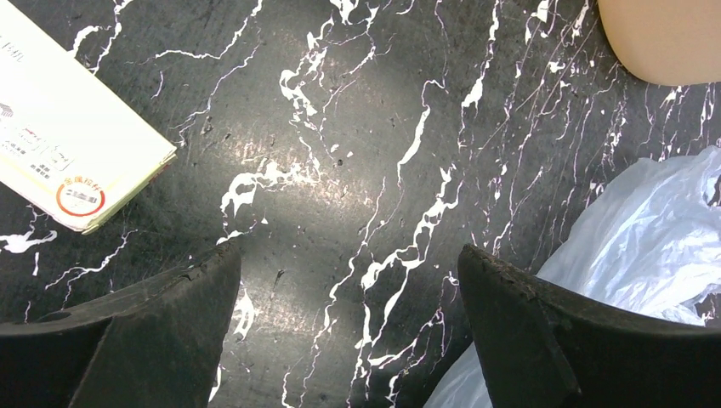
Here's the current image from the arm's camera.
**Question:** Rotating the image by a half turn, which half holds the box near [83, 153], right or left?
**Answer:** right

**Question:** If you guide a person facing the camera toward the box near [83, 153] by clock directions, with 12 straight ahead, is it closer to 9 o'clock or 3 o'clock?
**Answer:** 3 o'clock

